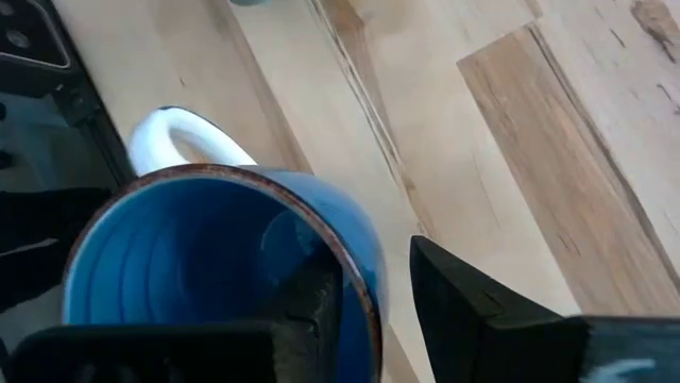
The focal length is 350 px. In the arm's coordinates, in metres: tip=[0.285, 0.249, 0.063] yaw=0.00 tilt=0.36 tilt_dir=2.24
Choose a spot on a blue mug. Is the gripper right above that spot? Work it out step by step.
Blue mug: pixel (213, 265)
Going straight down, the gripper lands at: (380, 252)
Offset right in the picture ≈ -0.071 m
Offset up in the picture ≈ -0.013 m
Picture right, in the arm's axes = (cos(yaw), sin(yaw)) = (cos(0.00), sin(0.00)) = (1.000, 0.000)
Picture up, in the arm's axes = (-sin(yaw), cos(yaw)) = (0.000, 1.000)
Move = offset right * picture right + offset up * picture up = -0.071 * (1.000, 0.000) + (-0.013) * (0.000, 1.000) = (-0.071, -0.013) m
Goal = tip + move = (0.285, 0.249) + (-0.071, -0.013) = (0.214, 0.236) m
Length of the move = sqrt((-0.071)^2 + (-0.013)^2) = 0.072 m
Lined up (within 0.02 m)? 0.072 >= 0.02, so no
